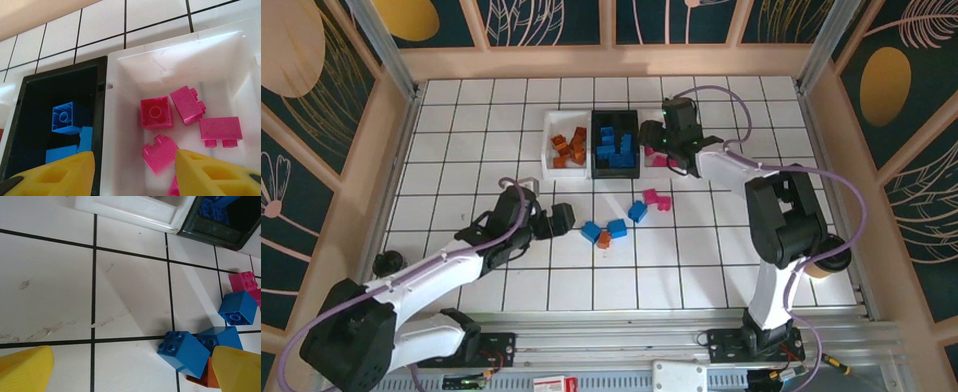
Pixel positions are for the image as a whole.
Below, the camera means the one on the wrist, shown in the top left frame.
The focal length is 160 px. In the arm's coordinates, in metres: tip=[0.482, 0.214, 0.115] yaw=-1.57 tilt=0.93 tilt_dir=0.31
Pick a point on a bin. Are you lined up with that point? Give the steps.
Bin: at (134, 69)
Spot straight below the gripper: (162, 162)
Error right in the picture ~ -0.011 m
Error up in the picture ~ 0.086 m
Picture right, in the arm's axes = (cos(yaw), sin(yaw)) = (cos(-1.57), sin(-1.57)) = (0.001, -1.000)
Picture up, in the arm's axes = (-sin(yaw), cos(yaw)) = (1.000, 0.001)
Move = error right * picture right + error up * picture up = -0.011 * (0.001, -1.000) + 0.086 * (1.000, 0.001) = (0.086, 0.011) m
New position = tip + move = (0.482, 0.214) + (0.086, 0.011) = (0.568, 0.225) m
Distance to move = sqrt(0.086**2 + 0.011**2) = 0.087 m
Lined up (within 0.02 m)? 0.087 >= 0.02, so no
